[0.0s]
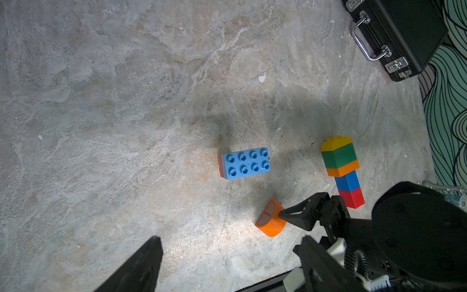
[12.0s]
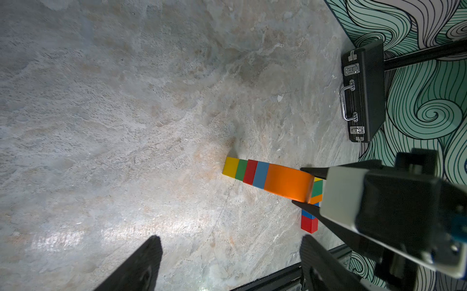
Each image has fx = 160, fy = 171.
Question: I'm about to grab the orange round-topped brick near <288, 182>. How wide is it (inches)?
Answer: 1.2 inches.

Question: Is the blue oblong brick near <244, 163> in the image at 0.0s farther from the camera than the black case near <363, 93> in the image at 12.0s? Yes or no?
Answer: No.

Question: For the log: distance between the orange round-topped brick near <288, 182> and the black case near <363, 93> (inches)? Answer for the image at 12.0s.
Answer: 21.6 inches.

